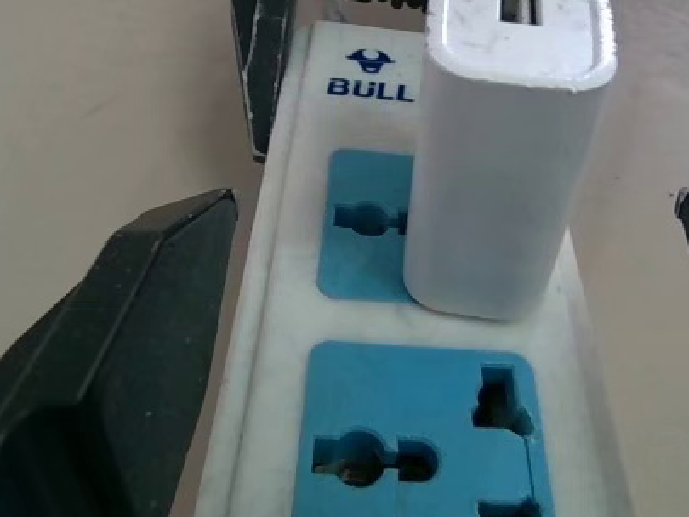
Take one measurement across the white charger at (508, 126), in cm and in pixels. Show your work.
Actual size ≈ 2.2 cm
Edge pixels: (418, 118), (592, 134)
Size in the image = √((592 − 418)² + (134 − 118)²) = 175 px
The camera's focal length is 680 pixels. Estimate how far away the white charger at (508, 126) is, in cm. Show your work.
Distance from the camera = focal length × actual size ÷ size in the image = 680 × 2.2 ÷ 175 = 8.5 cm
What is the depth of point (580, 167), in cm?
8.7
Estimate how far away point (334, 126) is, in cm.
13.8
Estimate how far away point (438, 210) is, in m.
0.093
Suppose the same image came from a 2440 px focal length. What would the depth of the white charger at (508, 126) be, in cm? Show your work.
Distance from the camera = focal length × actual size ÷ size in the image = 2440 × 2.2 ÷ 175 = 30.7 cm
